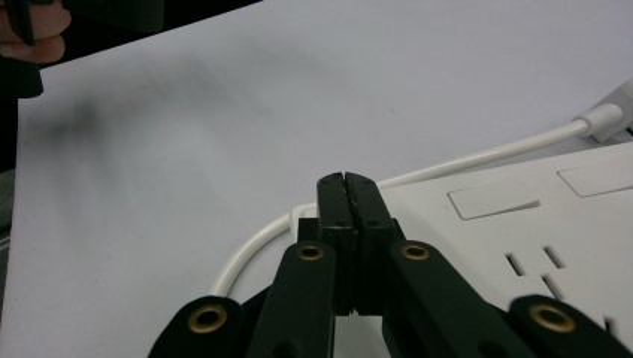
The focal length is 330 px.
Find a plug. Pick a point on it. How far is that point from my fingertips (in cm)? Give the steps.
Where the fingertips would meet: at (341, 197), depth ≈ 11.2 cm
Plug: at (614, 108), depth ≈ 14.9 cm
Forward = object depth − fingertip depth = 14.9 − 11.2 = 3.7 cm
Right of the fingertips ≈ 12.9 cm
Down from the fingertips ≈ -3.9 cm
Straight-line distance = √(forward² + right² + down²) = √(3.7² + 12.9² + (-3.9)²) = 14.0 cm
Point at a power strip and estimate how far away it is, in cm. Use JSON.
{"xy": [526, 223], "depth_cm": 11.3}
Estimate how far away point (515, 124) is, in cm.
18.4
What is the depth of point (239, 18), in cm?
35.7
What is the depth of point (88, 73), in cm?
30.6
